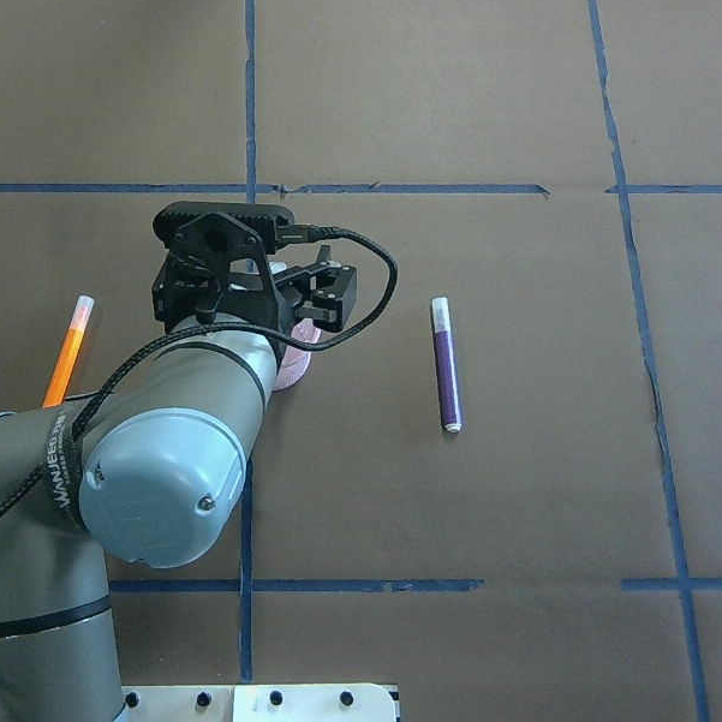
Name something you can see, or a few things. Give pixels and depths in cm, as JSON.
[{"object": "purple highlighter pen", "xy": [441, 308], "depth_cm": 85.2}]
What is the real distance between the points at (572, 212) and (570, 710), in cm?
48.0
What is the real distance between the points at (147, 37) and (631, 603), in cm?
76.5
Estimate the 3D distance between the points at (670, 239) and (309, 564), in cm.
50.4
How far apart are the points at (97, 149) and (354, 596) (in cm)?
52.6
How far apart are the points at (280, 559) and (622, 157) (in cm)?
55.9
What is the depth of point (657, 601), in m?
0.757
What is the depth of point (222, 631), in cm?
73.9
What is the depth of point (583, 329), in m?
0.847
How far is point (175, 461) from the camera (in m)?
0.397
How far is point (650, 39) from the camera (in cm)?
97.2
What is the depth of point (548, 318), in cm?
85.1
